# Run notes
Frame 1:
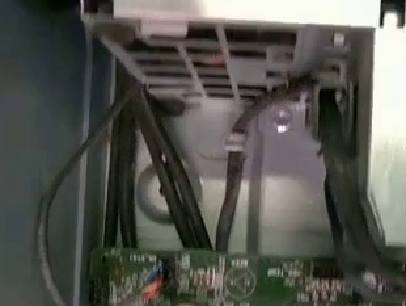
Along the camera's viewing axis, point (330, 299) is 197 millimeters out.
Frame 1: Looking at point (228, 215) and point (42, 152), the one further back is point (228, 215).
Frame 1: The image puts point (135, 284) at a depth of 208 millimeters.
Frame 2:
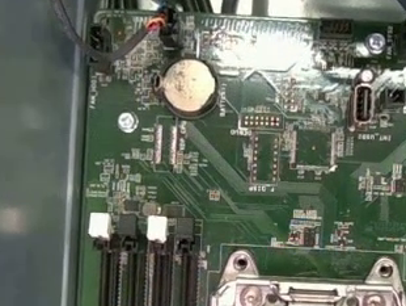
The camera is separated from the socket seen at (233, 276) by 195 millimeters.
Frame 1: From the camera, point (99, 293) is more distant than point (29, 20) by 34 millimeters.
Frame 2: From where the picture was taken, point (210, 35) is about 210 millimeters away.
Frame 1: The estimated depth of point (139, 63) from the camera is 180 millimeters.
